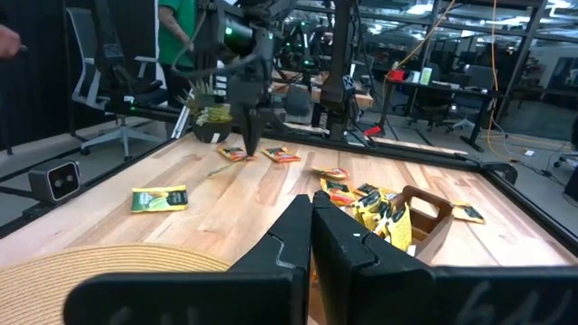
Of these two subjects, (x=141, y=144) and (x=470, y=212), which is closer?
(x=470, y=212)

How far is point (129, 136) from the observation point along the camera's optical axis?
2720 mm

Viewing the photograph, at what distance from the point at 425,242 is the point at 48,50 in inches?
119.92

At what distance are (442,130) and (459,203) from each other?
16.390 feet

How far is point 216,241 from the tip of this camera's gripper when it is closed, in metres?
0.287

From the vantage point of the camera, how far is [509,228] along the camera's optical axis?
48.3cm

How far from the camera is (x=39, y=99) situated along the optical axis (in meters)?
2.406

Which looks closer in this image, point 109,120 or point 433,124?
point 109,120

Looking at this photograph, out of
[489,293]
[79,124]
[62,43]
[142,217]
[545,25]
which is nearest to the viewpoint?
[489,293]

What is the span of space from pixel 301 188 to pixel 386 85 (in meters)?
3.736

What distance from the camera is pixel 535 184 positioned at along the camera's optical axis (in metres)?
3.222

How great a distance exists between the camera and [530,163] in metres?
3.818

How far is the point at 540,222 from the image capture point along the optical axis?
510 millimetres

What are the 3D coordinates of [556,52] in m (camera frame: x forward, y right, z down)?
(4.017, 3.709, -1.475)

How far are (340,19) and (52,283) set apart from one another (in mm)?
658

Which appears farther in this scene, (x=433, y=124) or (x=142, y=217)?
(x=433, y=124)

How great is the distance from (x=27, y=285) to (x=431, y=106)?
15.140ft

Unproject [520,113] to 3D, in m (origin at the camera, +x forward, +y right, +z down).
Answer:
(4.375, 3.505, -0.702)

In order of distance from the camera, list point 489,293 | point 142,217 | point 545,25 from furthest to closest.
point 545,25, point 142,217, point 489,293

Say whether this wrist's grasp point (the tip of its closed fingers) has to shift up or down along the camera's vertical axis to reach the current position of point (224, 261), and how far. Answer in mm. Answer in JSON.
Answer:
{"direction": "down", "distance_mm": 96}

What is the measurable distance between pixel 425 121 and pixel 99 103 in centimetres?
456.1

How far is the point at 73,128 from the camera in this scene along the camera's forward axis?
108.40 inches

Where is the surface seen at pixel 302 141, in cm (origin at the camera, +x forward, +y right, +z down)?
(76.5, 3.9, -4.9)

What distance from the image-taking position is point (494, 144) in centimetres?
445.6

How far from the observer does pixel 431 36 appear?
4.037 m

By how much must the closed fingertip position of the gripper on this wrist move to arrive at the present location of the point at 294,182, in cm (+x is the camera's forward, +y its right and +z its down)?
(43.9, 0.4, 2.3)

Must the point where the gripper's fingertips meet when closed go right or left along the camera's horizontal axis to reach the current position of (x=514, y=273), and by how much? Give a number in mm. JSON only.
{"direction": "right", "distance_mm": 17}
